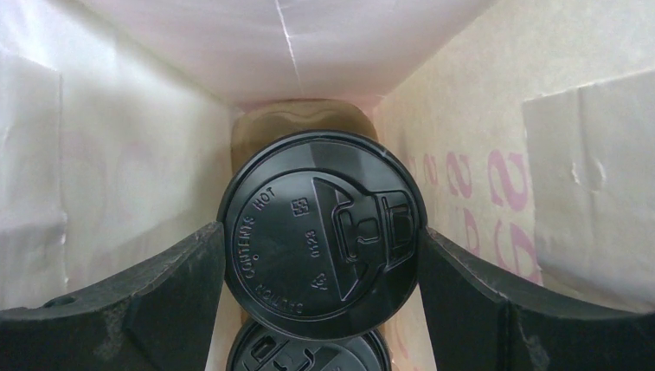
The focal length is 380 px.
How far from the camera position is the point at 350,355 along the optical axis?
164 mm

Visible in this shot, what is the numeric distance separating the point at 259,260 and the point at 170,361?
2.11 inches

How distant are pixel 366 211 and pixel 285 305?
48 mm

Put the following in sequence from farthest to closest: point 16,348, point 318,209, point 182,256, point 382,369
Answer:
point 382,369
point 318,209
point 182,256
point 16,348

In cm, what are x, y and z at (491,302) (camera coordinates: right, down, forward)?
(3.6, 2.5, 8.0)

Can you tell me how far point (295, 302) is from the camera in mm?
145

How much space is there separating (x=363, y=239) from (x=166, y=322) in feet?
0.250

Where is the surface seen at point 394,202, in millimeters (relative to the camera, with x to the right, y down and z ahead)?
(26, 7, 144)

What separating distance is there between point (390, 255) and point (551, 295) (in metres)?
0.066

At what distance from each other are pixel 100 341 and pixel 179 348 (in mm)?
38

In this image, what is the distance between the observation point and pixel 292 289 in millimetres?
145

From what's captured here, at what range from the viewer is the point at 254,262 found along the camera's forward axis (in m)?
0.144

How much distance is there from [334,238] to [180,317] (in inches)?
2.49

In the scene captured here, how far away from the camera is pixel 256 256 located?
5.67 inches

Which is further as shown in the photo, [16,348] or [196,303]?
[196,303]

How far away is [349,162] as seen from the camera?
0.476ft

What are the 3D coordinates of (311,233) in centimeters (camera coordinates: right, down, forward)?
(-0.6, 1.9, 14.5)

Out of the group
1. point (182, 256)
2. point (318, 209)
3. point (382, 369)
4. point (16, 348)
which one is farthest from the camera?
point (382, 369)

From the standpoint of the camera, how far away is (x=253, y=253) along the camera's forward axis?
14.4 cm

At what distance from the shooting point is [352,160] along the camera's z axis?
5.71 inches

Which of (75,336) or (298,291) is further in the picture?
(298,291)

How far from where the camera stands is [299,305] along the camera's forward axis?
0.476 feet

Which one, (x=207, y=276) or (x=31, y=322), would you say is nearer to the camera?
(x=31, y=322)
